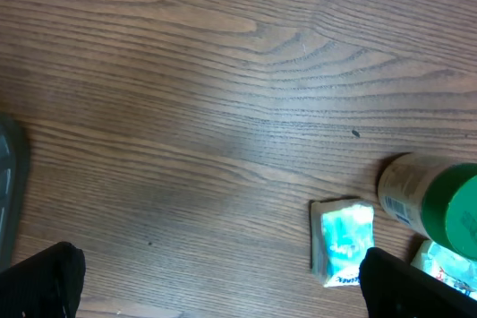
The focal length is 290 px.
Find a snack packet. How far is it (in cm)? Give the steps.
Location: (341, 219)
Opposite edges: (342, 201), (342, 285)
Size in the image = 285 - 201 = 84 px
True size ≈ 7.4 cm
Depth = focal length · true size / size in the image = 290 · 7.4 / 84 = 25.5 cm
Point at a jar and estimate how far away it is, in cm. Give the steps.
Location: (440, 192)
Opposite edges: (437, 242), (454, 159)
Size in the image = √((454 - 437)² + (242 - 159)²) = 85 px
True size ≈ 6.3 cm
Depth = focal length · true size / size in the image = 290 · 6.3 / 85 = 21.5 cm
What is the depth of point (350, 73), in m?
0.26
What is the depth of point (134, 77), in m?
0.26
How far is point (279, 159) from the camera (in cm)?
27.0
